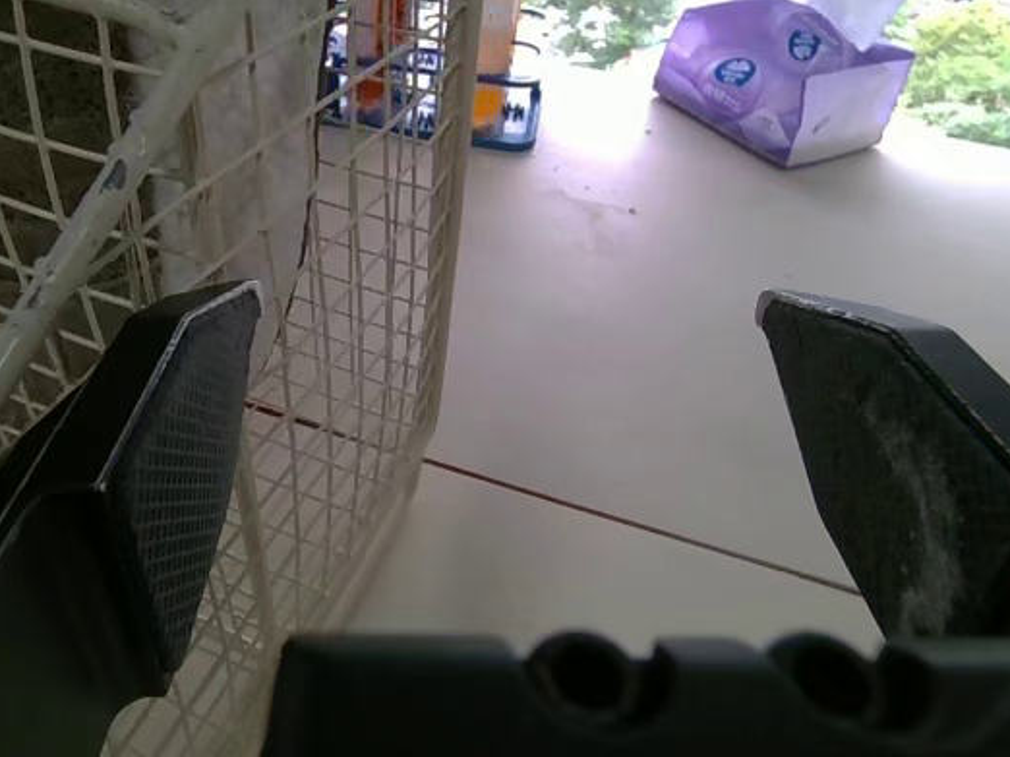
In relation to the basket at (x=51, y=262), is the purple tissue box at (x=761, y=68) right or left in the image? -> Right.
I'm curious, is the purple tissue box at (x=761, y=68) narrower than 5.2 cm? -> No.
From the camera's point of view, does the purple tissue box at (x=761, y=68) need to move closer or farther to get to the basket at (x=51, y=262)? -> Closer.
